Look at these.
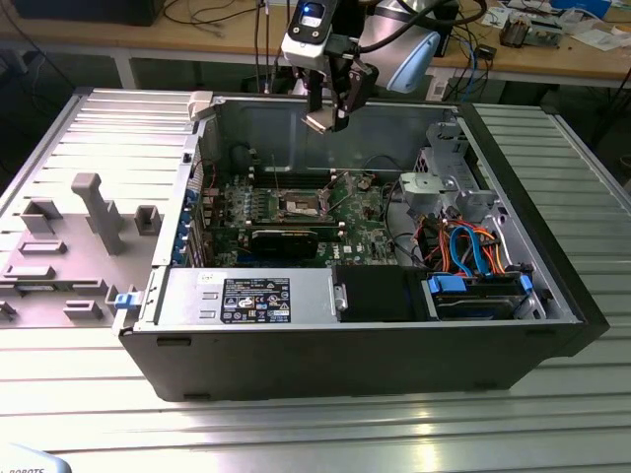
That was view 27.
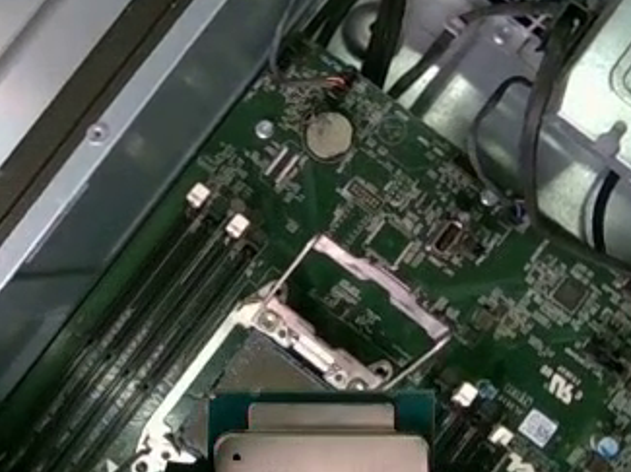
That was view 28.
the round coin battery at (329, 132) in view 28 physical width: 2.1 centimetres
